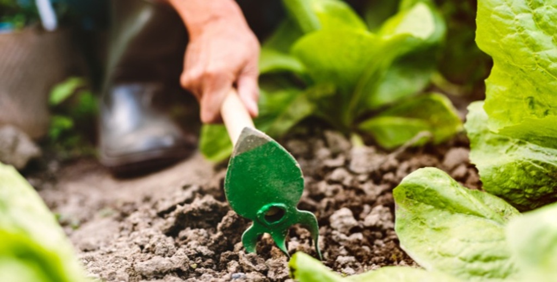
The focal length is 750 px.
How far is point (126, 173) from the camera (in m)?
1.371
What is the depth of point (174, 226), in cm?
98.3
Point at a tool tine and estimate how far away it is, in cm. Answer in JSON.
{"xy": [310, 227], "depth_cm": 91.9}
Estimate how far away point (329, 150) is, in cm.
121.9
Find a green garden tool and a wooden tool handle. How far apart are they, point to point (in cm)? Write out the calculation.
Green garden tool: pixel (262, 180), depth ≈ 88.0 cm
Wooden tool handle: pixel (235, 116), depth ≈ 97.8 cm
Difference across the image ≈ 8.7 cm
Depth difference = 97.8 - 88.0 = 9.8 cm
Straight-line distance = √(difference across the image² + depth difference²) = √(8.7² + 9.8²) = 13.1 cm
